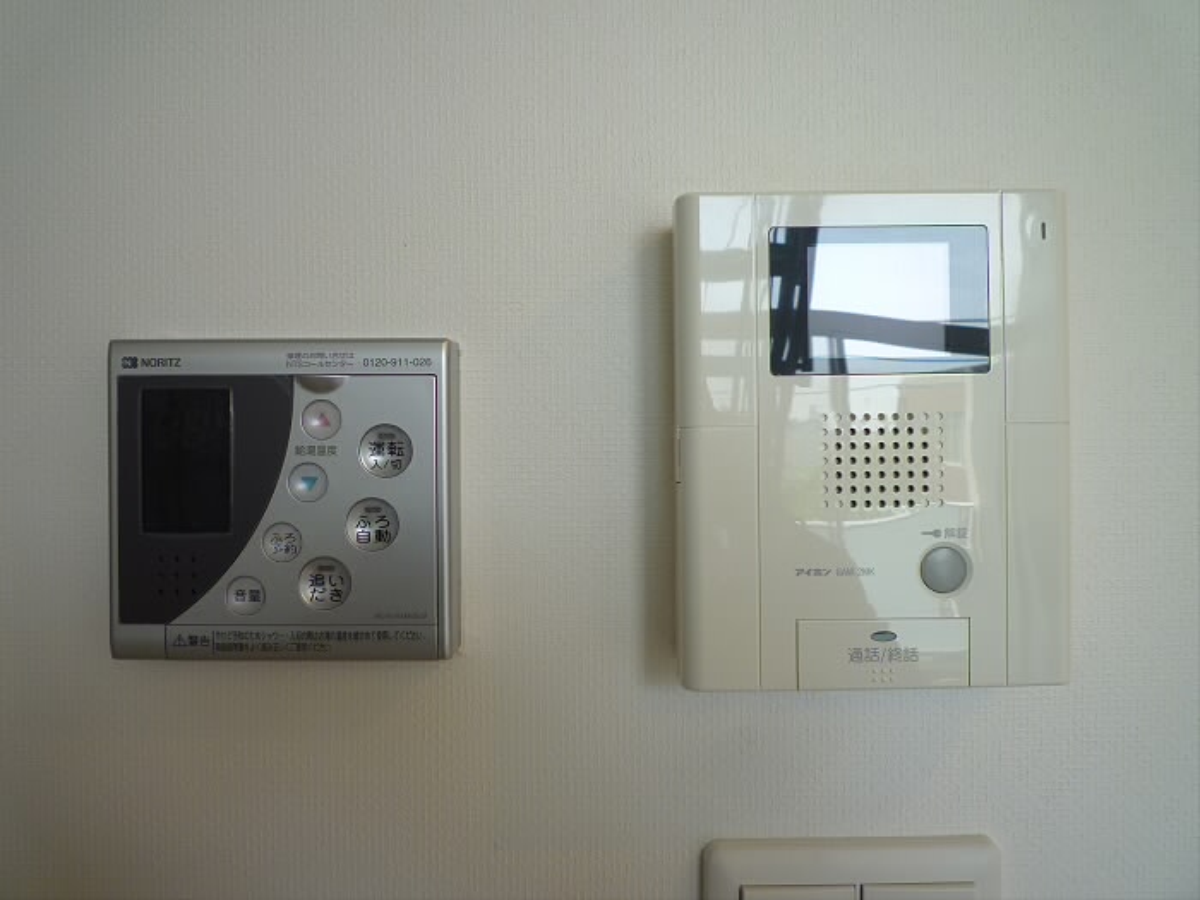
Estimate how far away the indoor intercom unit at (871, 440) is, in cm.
32.9
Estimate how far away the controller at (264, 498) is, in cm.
33.5
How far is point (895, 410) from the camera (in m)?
0.312
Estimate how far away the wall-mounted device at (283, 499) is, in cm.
33.5
